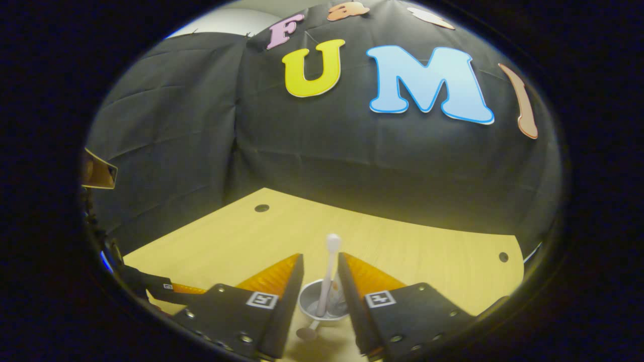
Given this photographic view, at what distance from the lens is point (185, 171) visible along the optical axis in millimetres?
623

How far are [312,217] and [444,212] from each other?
0.417 m

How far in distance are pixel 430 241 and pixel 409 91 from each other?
0.471 metres

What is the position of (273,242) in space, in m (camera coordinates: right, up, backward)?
(-0.126, -0.165, -0.384)

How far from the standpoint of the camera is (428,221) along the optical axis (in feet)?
1.366

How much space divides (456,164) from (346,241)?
382 millimetres

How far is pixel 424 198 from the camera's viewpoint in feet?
1.336

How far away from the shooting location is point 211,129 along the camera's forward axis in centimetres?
69.4

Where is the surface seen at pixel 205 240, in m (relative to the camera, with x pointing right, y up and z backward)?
(-0.352, -0.184, -0.365)

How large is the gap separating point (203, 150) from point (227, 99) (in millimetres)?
362

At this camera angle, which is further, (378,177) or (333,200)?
(333,200)

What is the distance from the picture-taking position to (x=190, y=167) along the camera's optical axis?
0.650m

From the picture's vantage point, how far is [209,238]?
0.374 meters

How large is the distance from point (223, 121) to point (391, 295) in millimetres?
1032

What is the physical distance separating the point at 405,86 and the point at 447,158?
0.258 metres

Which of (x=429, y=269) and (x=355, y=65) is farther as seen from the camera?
(x=355, y=65)

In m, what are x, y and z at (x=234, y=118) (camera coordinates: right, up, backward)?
(-0.531, 0.457, -0.791)

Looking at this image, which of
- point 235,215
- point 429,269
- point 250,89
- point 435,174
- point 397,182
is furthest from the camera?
point 250,89

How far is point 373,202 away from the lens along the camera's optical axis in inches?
19.96

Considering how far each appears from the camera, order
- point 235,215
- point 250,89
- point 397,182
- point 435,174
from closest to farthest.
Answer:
1. point 435,174
2. point 397,182
3. point 235,215
4. point 250,89

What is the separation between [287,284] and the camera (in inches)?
3.28

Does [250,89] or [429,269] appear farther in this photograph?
[250,89]

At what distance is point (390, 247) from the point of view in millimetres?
349
